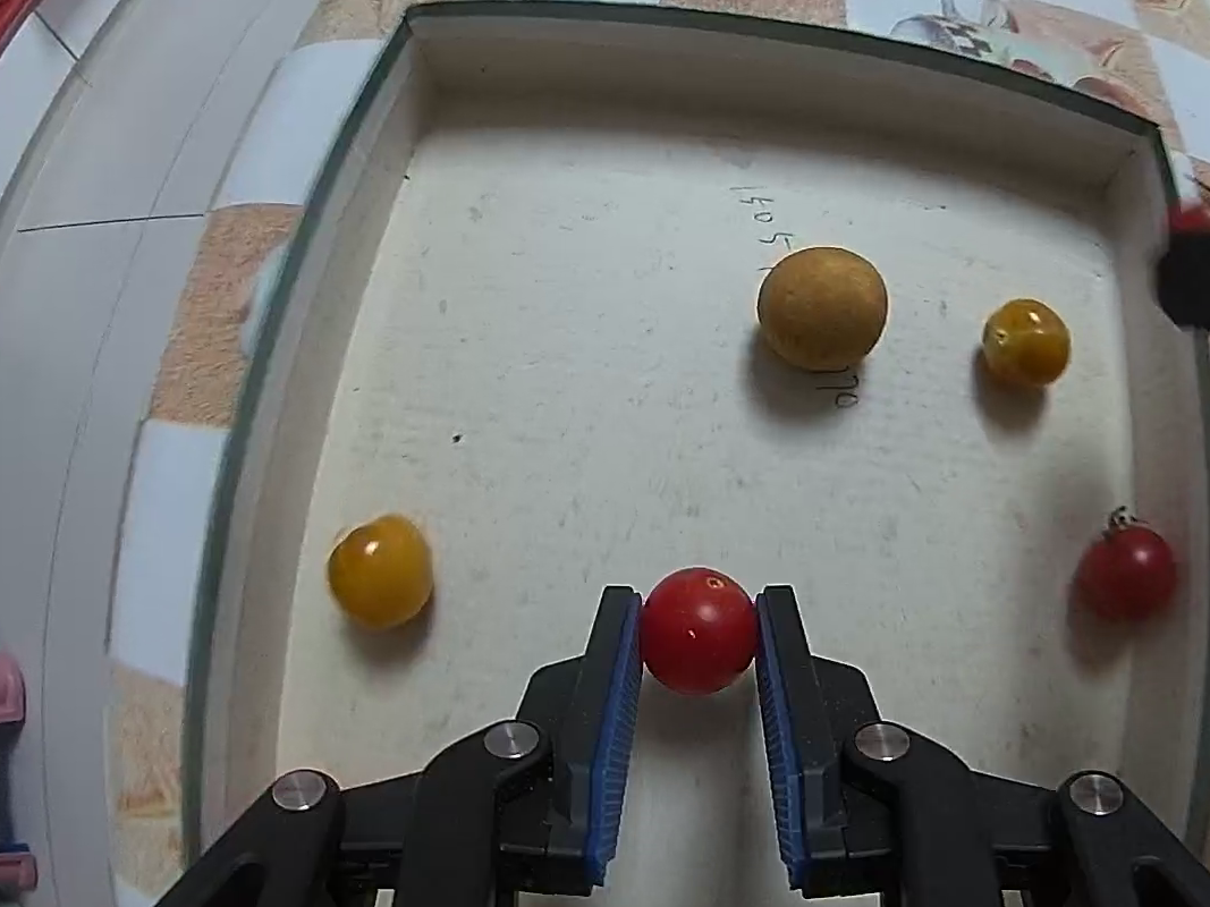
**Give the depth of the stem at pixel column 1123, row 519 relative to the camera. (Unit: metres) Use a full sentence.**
The stem at pixel column 1123, row 519 lies at roughly 0.141 m from the camera.

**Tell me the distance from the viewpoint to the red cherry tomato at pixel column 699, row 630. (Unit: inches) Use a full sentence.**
Seen from the camera, the red cherry tomato at pixel column 699, row 630 lies at a depth of 4.3 in.

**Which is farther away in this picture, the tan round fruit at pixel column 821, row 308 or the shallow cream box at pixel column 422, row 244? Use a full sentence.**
Of the tan round fruit at pixel column 821, row 308 and the shallow cream box at pixel column 422, row 244, the more distant from the viewpoint is the shallow cream box.

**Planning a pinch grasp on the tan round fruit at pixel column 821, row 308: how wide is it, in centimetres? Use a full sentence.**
The tan round fruit at pixel column 821, row 308 has a width of 2.7 cm.

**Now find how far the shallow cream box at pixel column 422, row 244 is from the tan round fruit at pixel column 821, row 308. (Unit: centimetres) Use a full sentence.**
Taking depth into account, the tan round fruit at pixel column 821, row 308 and the shallow cream box at pixel column 422, row 244 are 10.1 cm apart.

